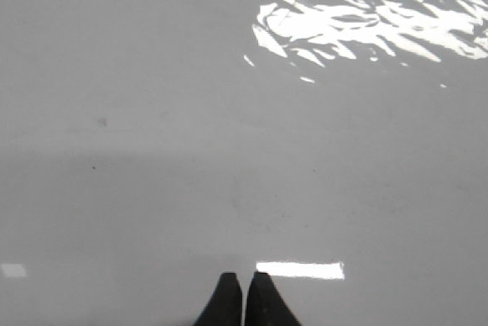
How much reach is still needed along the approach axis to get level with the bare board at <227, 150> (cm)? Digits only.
6.2
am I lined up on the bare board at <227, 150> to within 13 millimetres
no
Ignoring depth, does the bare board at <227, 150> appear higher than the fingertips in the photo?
yes
